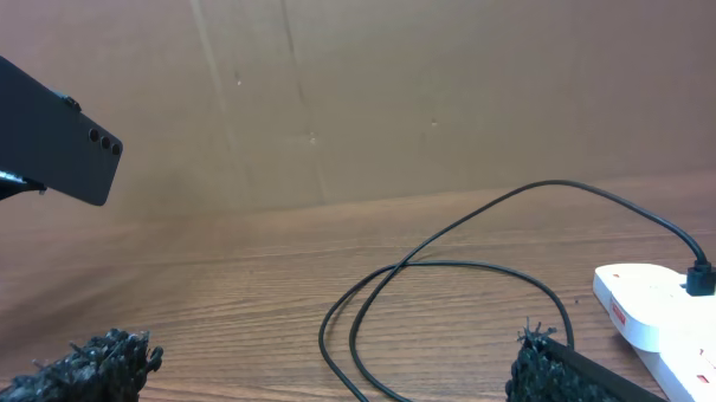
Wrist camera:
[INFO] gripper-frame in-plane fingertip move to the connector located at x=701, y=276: right by 9.5 inches and down by 2.8 inches
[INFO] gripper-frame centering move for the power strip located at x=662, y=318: right by 8.7 inches and down by 4.0 inches
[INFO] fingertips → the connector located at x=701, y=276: 11.3 inches
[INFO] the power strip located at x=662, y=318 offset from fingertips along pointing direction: 5.2 inches
